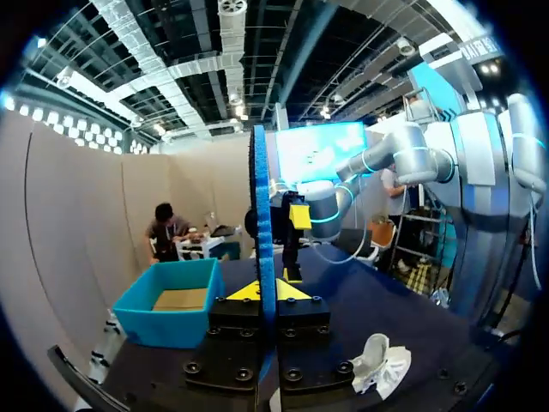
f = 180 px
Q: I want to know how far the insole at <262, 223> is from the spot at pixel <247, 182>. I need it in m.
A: 2.33 meters
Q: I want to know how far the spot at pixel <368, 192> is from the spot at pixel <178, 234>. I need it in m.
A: 2.37 meters
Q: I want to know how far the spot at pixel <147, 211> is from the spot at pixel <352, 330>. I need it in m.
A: 2.51 meters
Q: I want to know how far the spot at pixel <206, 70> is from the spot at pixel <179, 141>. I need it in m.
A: 3.58 meters
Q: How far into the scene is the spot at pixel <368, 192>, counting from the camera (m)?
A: 2.08 meters
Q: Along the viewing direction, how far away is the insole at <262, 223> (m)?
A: 0.08 meters
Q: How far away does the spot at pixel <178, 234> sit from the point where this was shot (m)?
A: 1.90 meters
